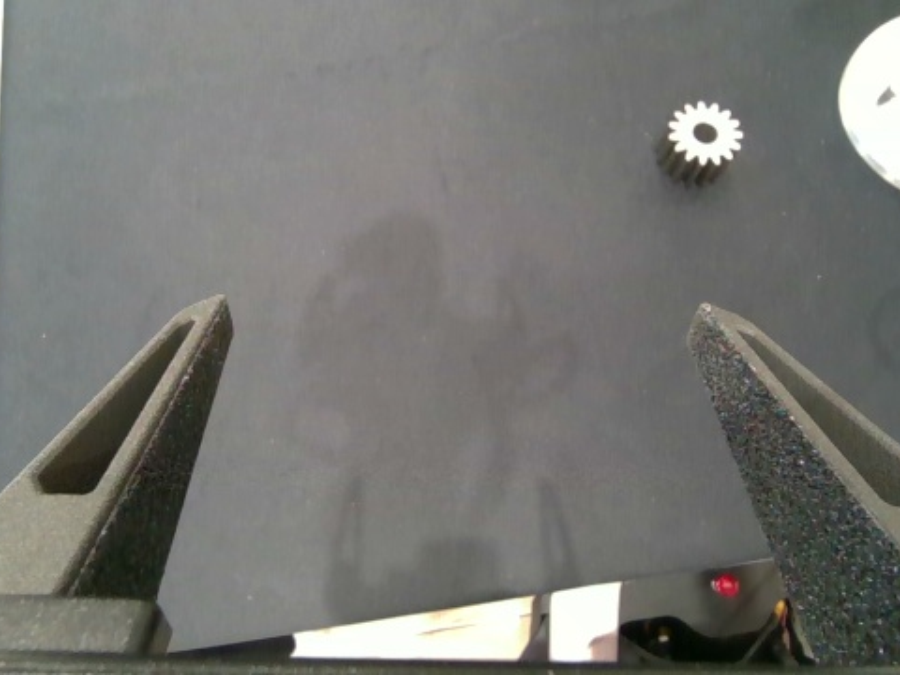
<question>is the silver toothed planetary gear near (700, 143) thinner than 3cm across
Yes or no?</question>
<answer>No</answer>
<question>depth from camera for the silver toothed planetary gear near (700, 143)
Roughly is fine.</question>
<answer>About 36cm.</answer>
